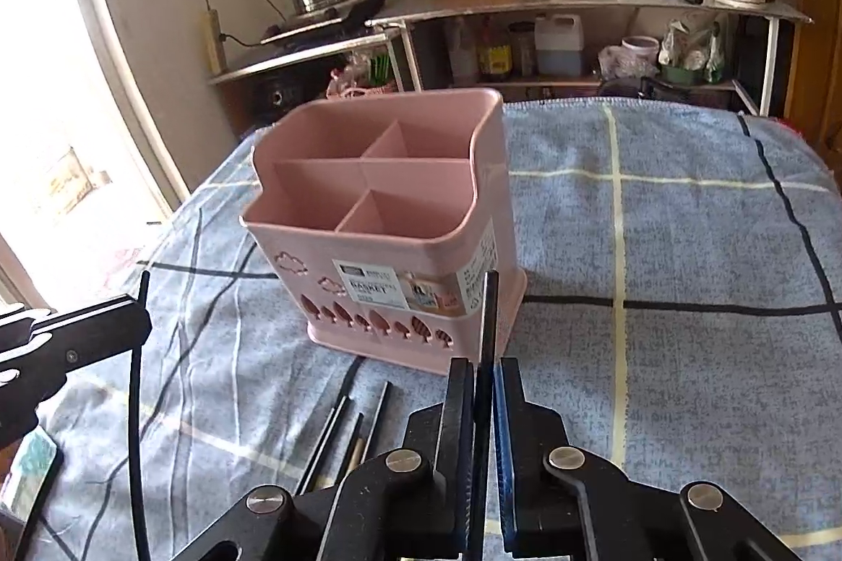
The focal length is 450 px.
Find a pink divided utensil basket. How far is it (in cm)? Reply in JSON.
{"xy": [382, 215], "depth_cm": 25.9}
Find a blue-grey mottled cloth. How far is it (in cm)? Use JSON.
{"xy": [732, 345], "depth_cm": 24.4}
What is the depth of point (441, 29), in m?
1.34
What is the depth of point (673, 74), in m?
1.24
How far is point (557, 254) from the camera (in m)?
0.33
